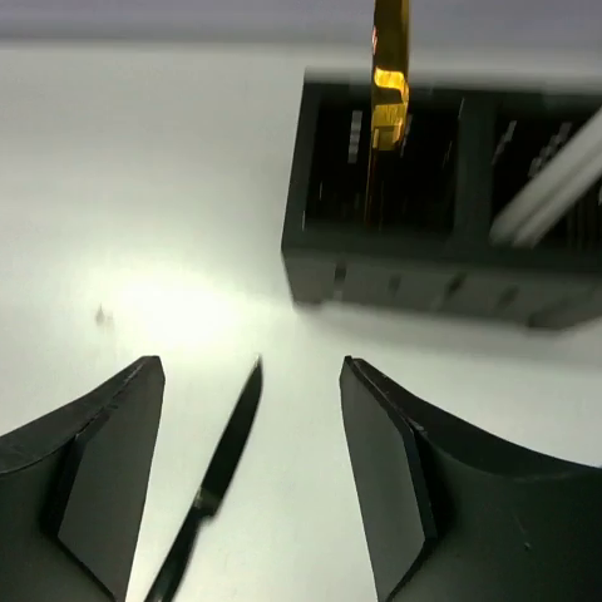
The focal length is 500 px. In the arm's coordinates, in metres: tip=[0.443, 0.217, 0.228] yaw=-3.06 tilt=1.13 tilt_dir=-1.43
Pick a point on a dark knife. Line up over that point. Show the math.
Dark knife: pixel (223, 463)
Going straight down, the gripper lands at: (292, 409)
Offset right in the image ≈ -0.050 m
Offset up in the image ≈ -0.037 m
Image right, in the arm's axes = (cos(yaw), sin(yaw)) = (cos(-3.06), sin(-3.06)) = (-0.997, -0.082)
Image up, in the arm's axes = (-sin(yaw), cos(yaw)) = (0.082, -0.997)
Move = offset right × image right + offset up × image up = -0.050 × (-0.997, -0.082) + (-0.037) × (0.082, -0.997) = (0.047, 0.041) m
Goal = tip + move = (0.443, 0.217) + (0.047, 0.041) = (0.490, 0.258) m
Length of the move = √(0.047² + 0.041²) = 0.062 m
Lined up before moving (within 0.02 m)? 0.062 ≥ 0.02, so no
